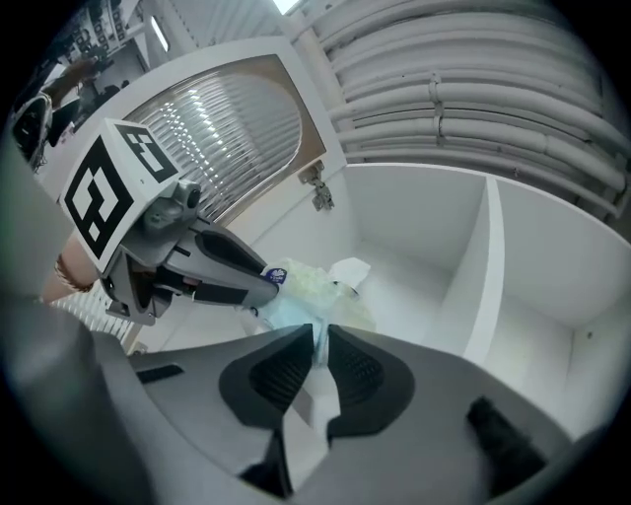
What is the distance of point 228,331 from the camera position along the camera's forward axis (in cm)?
24.1

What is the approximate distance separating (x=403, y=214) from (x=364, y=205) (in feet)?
0.330

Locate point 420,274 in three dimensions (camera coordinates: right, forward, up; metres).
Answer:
(0.251, 0.319, -0.055)

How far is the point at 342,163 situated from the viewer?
0.301 metres

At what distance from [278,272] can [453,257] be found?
1.128ft

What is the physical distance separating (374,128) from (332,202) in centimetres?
76.3

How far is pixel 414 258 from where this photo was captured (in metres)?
0.346

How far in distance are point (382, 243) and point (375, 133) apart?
28.47 inches

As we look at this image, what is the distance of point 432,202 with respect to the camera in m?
0.219

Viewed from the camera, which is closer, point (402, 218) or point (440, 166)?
point (440, 166)

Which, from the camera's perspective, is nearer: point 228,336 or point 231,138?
point 231,138

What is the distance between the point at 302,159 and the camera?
0.789 feet

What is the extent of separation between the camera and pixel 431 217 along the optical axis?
23.9cm

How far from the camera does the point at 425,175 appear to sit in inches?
7.77

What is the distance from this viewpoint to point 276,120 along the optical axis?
0.620 feet

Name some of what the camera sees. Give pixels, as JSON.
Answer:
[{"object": "vertical divider", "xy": [483, 267]}, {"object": "pack", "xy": [311, 291]}]

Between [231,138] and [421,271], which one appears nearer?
[231,138]

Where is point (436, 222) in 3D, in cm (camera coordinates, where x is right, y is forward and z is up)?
(22.6, 23.7, 5.7)
